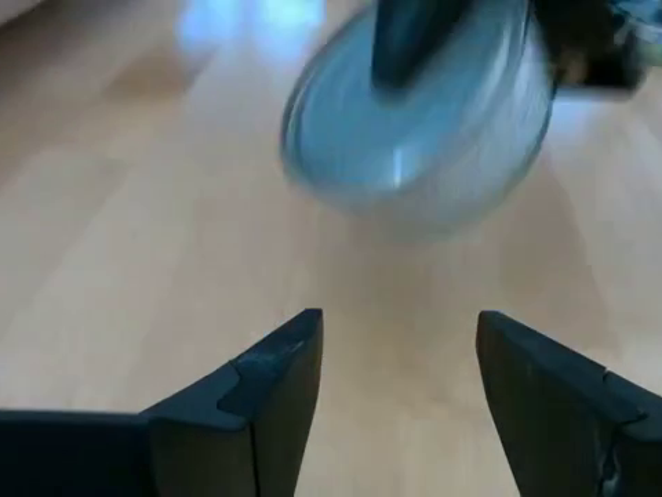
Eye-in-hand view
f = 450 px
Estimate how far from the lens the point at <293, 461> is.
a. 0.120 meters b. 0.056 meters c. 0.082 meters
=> c
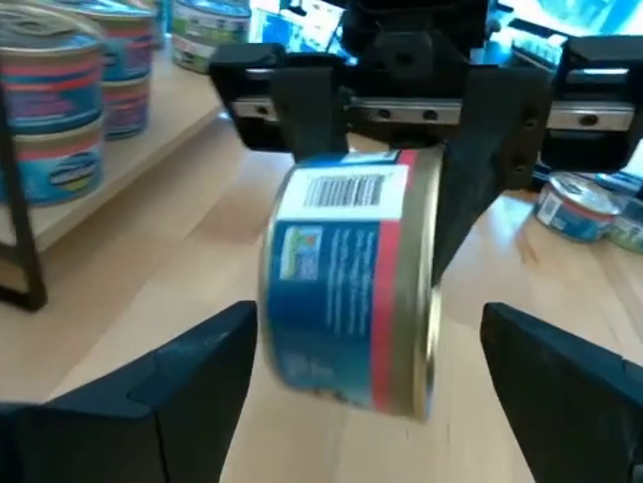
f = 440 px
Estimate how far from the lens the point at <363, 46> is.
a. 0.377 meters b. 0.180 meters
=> b
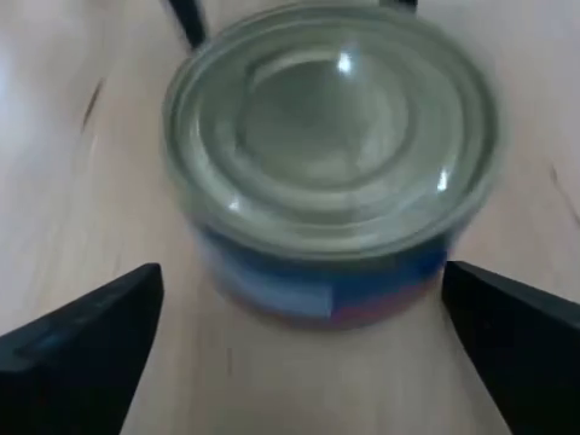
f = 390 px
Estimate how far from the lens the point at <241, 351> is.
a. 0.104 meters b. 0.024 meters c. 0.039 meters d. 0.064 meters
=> a
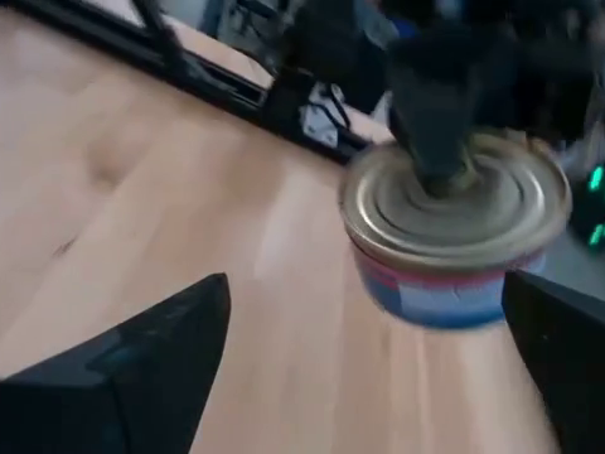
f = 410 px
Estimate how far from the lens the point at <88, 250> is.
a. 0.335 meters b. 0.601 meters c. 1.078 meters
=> a
